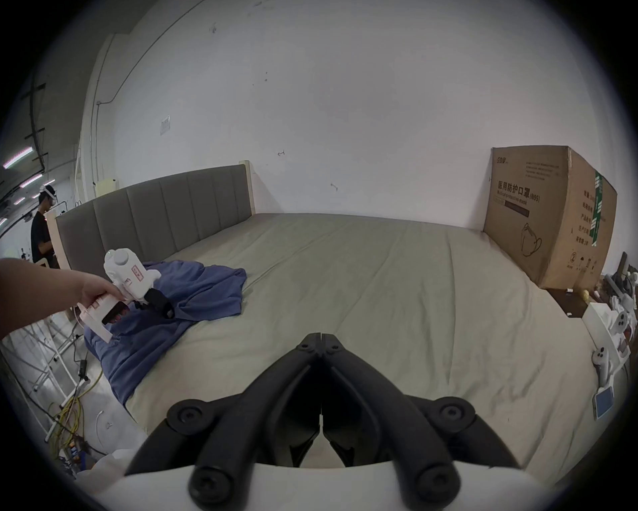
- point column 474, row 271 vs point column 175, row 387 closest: point column 175, row 387
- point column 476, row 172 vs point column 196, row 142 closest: point column 476, row 172
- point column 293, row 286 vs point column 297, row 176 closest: point column 293, row 286
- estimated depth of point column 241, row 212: 115.0 cm
